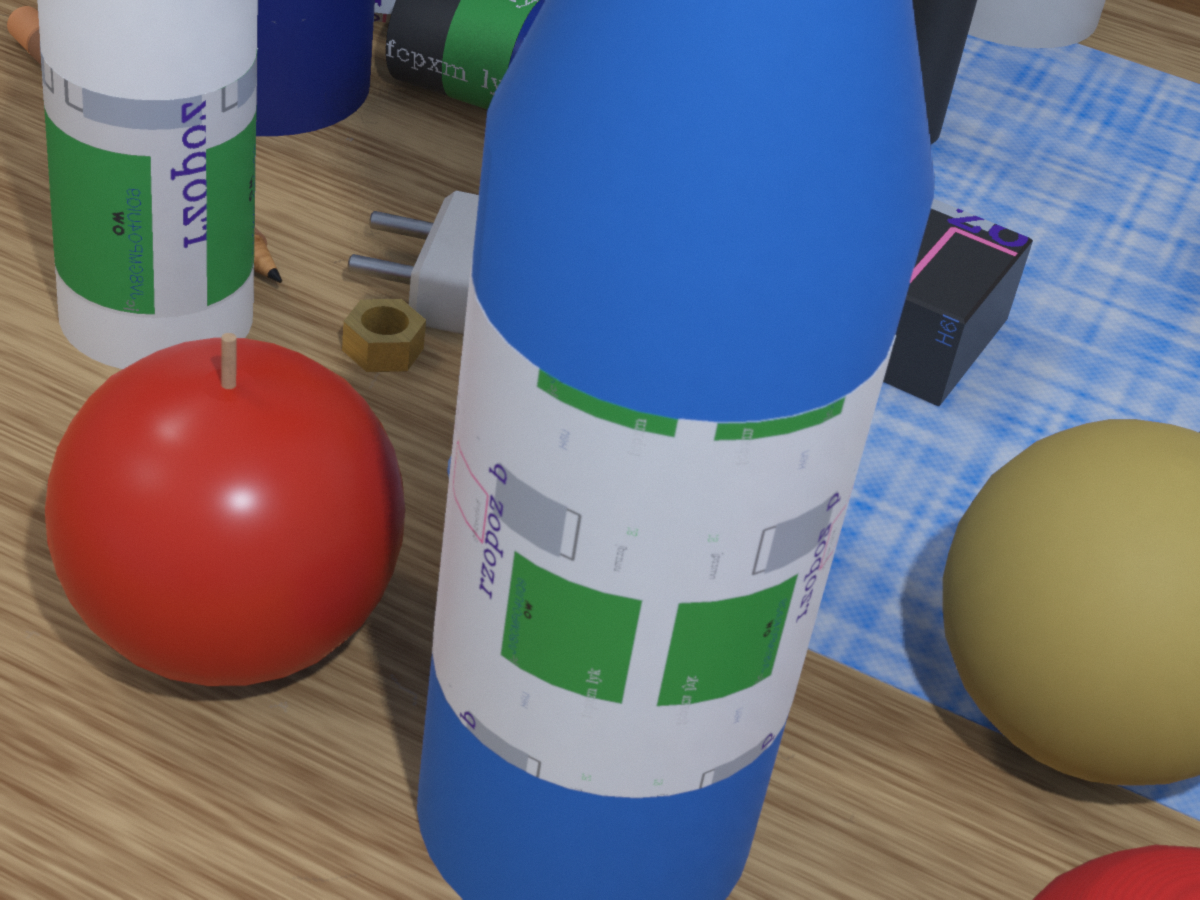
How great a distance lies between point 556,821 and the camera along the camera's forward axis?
0.992 ft

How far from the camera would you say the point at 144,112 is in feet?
1.246

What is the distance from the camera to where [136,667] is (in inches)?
14.05

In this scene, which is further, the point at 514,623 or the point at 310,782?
the point at 310,782

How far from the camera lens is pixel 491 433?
267 mm

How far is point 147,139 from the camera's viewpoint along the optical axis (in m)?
0.384

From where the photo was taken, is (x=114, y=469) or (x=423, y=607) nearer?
(x=114, y=469)

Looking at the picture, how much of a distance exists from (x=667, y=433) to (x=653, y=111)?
0.043m

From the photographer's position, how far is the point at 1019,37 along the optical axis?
1.931 ft

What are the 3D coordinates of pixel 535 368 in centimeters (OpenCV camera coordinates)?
(-0.8, -1.1, 25.3)

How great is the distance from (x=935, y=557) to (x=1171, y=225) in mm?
164

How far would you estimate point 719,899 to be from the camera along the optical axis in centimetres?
33.1

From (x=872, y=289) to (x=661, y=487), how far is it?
0.125 feet

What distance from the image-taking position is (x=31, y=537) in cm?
37.9

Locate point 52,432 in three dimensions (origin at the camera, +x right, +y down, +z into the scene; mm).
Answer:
(-114, -4, 403)

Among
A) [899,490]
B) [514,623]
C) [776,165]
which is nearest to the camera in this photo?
[776,165]

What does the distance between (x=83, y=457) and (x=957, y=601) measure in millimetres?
155

